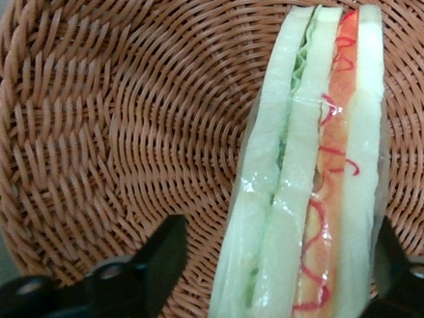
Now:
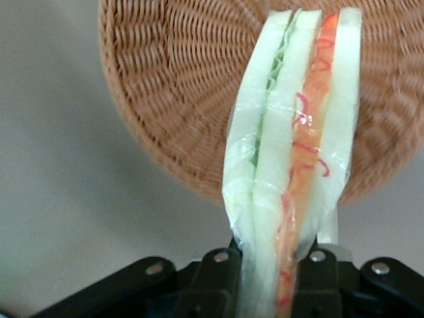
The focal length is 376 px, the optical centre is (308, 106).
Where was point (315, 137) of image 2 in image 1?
moved
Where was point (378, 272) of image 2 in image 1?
on the gripper
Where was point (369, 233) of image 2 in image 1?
out of view
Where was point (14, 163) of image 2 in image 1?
out of view
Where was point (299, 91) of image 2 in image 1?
moved
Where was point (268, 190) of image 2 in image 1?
moved
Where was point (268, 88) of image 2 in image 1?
moved
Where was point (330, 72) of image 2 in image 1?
moved
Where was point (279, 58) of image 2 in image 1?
moved
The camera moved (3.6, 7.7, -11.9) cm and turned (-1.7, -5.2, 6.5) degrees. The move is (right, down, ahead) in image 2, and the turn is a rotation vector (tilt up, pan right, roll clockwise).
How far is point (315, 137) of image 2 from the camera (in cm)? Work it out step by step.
Same point in image 1: it moved, so can't triangulate
Estimated depth ~ 14.2 cm
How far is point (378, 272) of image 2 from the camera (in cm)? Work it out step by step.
Same point in image 1: it moves with the camera, so can't triangulate
Estimated depth ~ 10.6 cm
